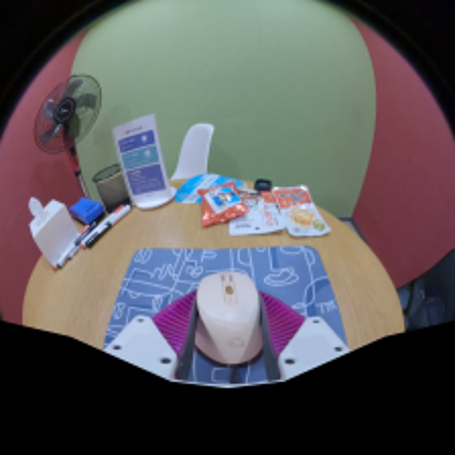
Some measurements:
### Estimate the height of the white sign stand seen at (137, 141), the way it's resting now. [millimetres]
188 millimetres

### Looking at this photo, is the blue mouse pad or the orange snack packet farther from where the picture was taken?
the orange snack packet

